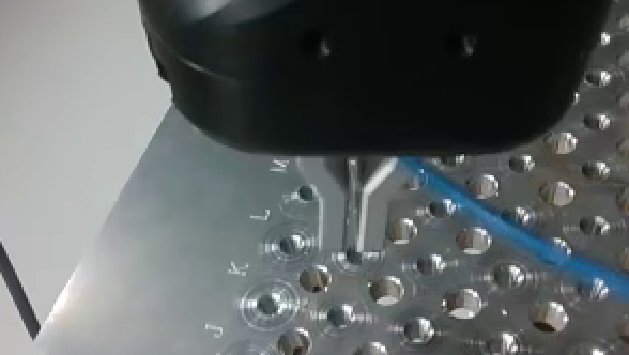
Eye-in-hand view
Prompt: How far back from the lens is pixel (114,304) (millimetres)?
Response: 182

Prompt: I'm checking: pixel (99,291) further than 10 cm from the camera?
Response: yes

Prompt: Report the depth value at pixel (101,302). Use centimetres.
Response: 18.4

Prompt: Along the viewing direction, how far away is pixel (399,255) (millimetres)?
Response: 179

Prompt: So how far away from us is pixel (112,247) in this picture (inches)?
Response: 7.7

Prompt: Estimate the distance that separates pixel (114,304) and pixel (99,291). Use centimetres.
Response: 0.7

